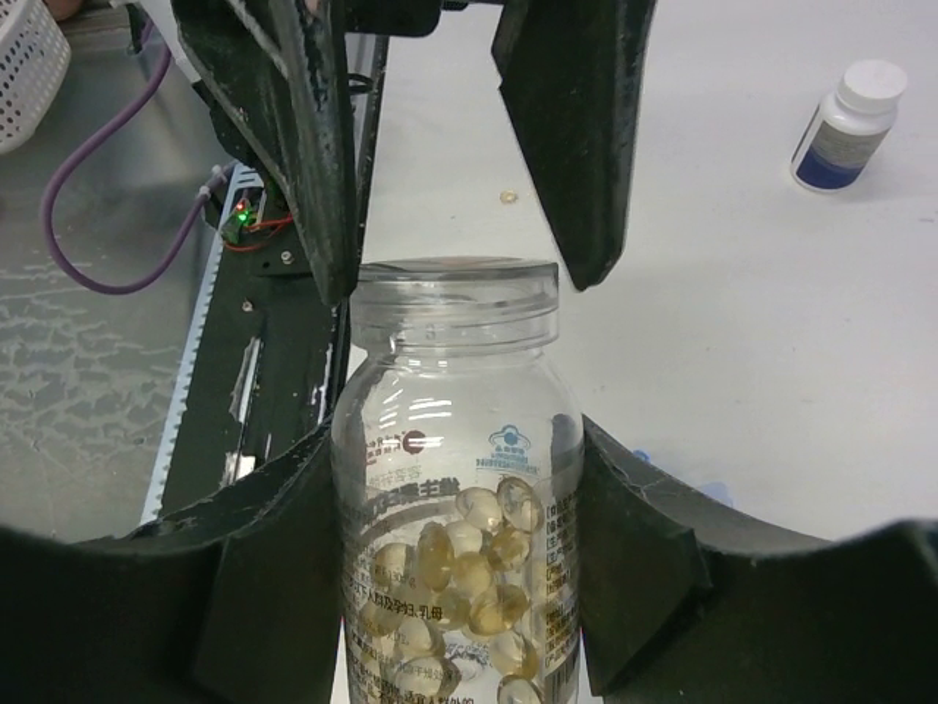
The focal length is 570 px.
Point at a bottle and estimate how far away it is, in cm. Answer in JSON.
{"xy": [458, 426], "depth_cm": 9.0}
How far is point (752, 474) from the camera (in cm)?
36.4
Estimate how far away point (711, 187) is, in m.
0.47
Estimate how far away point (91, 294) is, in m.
0.51
